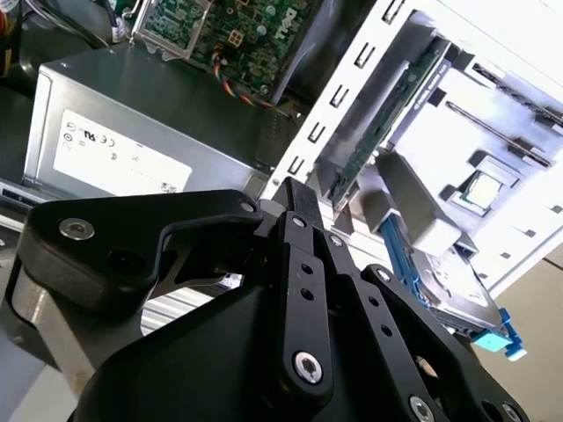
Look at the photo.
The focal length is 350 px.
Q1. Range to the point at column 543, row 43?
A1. 0.315 metres

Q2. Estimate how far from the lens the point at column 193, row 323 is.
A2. 0.069 metres

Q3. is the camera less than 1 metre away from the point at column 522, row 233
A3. yes

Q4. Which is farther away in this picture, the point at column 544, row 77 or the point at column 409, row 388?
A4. the point at column 544, row 77

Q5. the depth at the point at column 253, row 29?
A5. 0.300 metres

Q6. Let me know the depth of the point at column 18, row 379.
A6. 0.381 metres

